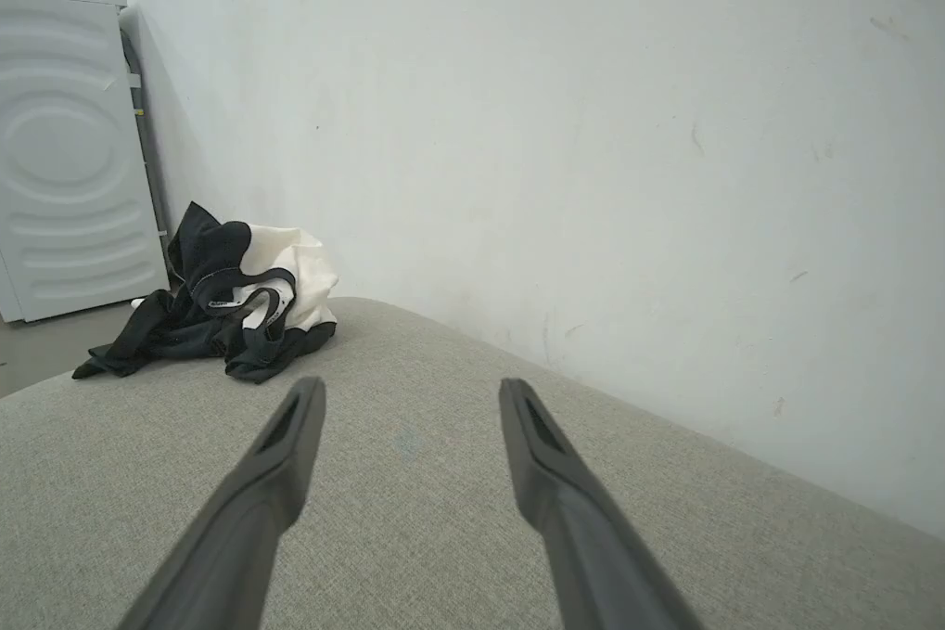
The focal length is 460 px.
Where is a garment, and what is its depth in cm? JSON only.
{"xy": [249, 316], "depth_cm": 43.8}
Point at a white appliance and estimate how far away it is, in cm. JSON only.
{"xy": [19, 58], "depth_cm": 115.3}
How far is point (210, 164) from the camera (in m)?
1.212
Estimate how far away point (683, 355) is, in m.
0.488
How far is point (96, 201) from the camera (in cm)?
138.6
